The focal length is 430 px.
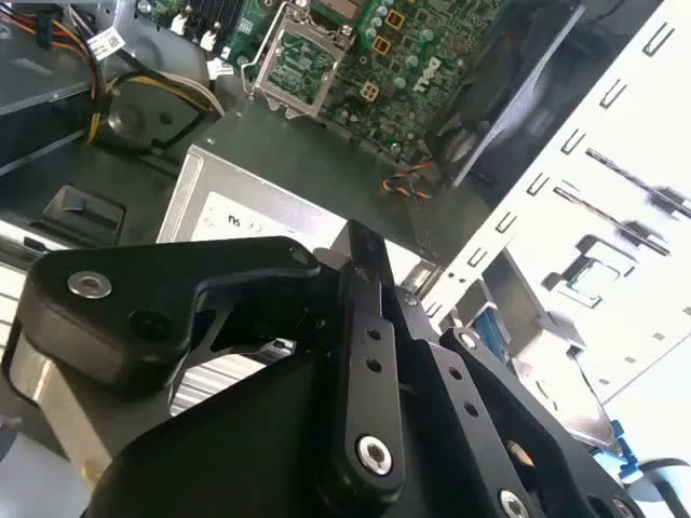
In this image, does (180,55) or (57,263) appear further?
(180,55)

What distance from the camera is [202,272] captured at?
3.43 inches

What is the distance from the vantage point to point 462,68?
1.023 feet

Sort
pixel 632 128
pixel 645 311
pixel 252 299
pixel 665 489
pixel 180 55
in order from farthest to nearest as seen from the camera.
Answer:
pixel 665 489
pixel 645 311
pixel 632 128
pixel 180 55
pixel 252 299

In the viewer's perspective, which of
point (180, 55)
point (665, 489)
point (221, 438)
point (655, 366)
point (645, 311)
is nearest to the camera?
point (221, 438)

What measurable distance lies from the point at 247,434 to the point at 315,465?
0.45 inches

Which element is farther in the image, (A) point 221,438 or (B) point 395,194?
(B) point 395,194

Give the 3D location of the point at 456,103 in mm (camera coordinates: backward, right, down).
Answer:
(-263, 69, -96)

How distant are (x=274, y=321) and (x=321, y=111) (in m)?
0.254

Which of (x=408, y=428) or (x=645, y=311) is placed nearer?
(x=408, y=428)

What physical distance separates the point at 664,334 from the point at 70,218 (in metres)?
0.555

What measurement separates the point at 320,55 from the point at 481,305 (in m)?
0.250

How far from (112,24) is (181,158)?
10.5 centimetres

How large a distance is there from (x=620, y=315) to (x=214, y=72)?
1.491ft

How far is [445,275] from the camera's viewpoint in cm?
21.7

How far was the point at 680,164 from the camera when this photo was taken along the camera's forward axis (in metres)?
0.359

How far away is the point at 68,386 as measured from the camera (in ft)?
0.212

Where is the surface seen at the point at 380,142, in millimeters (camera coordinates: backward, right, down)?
(-341, 29, -92)

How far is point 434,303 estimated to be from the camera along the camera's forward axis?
0.746 ft

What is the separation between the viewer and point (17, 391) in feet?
0.241

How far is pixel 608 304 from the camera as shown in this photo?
0.428 meters

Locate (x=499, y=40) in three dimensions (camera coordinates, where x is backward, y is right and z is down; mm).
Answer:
(-242, 89, -125)

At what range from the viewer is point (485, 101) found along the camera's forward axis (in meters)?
0.221
